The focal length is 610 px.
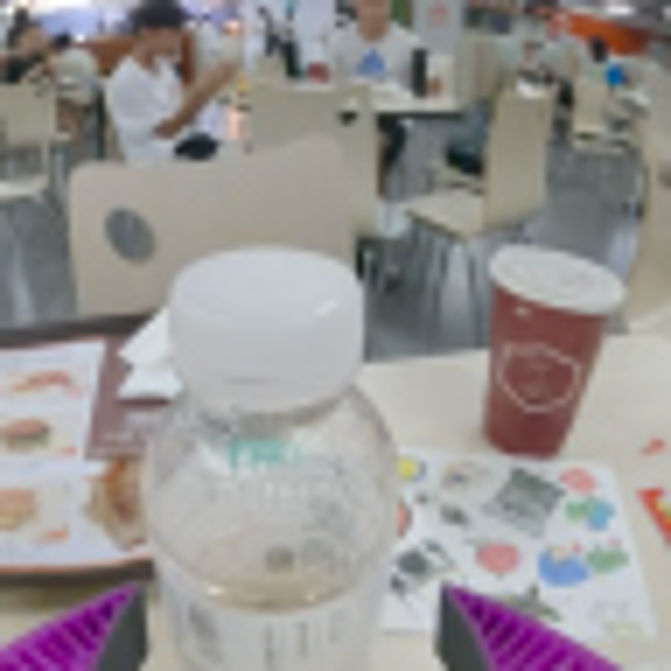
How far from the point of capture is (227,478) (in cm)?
12.4

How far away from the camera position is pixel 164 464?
133 mm

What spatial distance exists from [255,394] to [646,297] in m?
1.430

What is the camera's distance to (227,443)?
0.124 meters

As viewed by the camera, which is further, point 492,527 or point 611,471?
point 611,471

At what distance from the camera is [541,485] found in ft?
1.230

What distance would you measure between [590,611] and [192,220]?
0.575 metres

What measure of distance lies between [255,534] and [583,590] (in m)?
0.253

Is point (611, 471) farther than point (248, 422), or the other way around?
point (611, 471)

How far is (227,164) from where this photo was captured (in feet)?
2.275

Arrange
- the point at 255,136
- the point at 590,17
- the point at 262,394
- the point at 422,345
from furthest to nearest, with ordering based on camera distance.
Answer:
the point at 590,17, the point at 422,345, the point at 255,136, the point at 262,394

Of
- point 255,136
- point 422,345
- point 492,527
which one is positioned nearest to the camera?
point 492,527

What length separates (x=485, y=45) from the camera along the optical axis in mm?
6006

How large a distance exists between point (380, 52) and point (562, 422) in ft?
8.454

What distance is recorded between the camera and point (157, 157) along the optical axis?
2.305 meters

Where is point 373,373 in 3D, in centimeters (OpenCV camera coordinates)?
(3.1, 3.0, 49.2)

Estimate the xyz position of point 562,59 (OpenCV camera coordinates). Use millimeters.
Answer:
(2405, -2898, 5616)

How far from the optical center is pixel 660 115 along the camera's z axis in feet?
9.923

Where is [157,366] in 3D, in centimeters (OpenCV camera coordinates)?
(-13.6, 2.3, 45.5)

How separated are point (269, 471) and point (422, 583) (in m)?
0.217

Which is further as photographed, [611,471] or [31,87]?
[31,87]

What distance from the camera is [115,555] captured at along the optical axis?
0.990ft

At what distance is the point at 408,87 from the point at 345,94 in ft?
3.611
